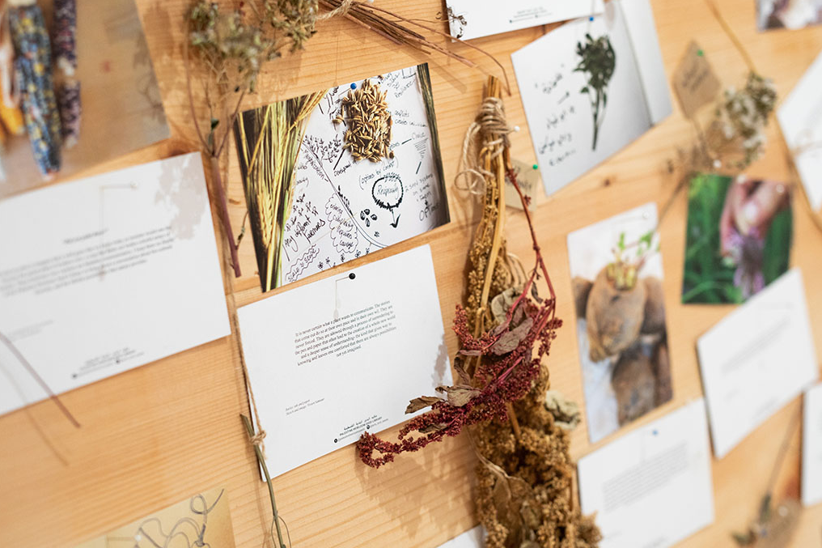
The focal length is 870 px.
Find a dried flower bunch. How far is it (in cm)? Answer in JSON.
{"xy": [508, 332], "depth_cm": 53.2}
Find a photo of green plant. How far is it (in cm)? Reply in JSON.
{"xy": [735, 237], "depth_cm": 72.3}
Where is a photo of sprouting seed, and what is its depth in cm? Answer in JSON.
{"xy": [620, 319], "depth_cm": 65.4}
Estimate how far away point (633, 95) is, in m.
0.65
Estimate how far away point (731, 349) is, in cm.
73.2
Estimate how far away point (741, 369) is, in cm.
74.0
